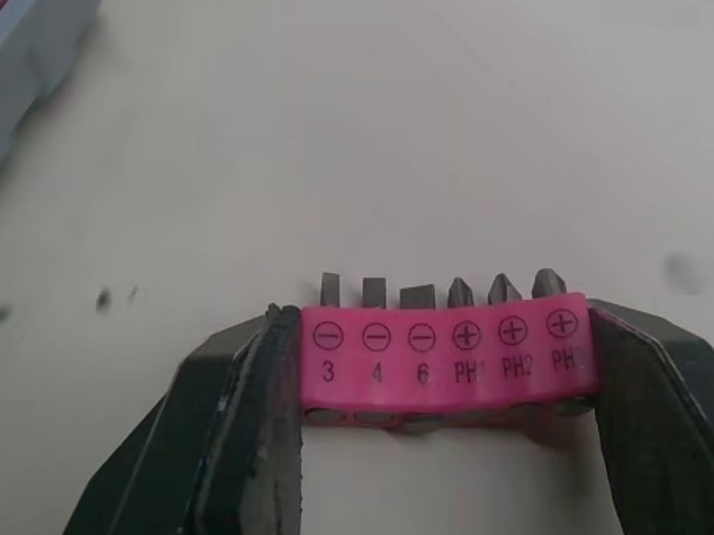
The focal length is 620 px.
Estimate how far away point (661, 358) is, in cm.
7.2
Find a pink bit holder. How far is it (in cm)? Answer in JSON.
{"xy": [444, 366], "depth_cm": 9.6}
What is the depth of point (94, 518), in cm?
6.0
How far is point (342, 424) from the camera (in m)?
0.097
